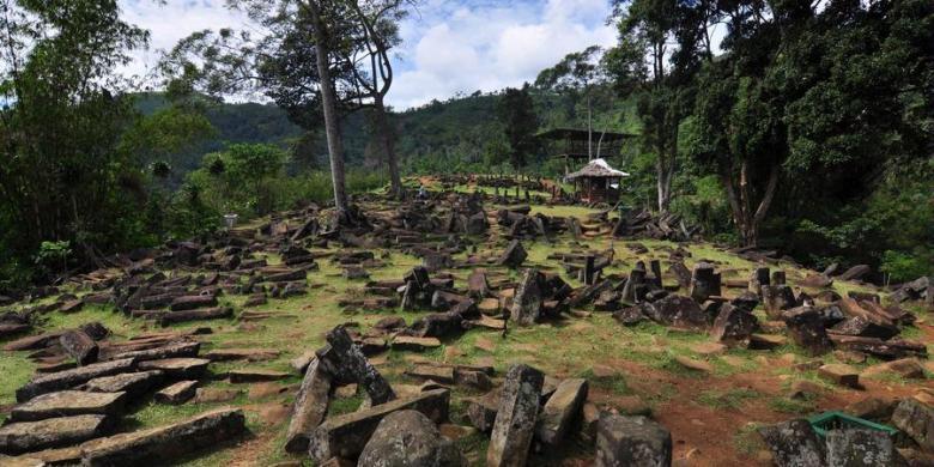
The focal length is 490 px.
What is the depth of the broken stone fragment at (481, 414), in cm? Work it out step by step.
Endpoints: (486, 393), (486, 432)
Actual size ~ 26.0 cm
Size in the image = 432 - 393 = 39 px
Depth = focal length * actual size / size in the image = 490 * 26.0 / 39 = 326.7 cm
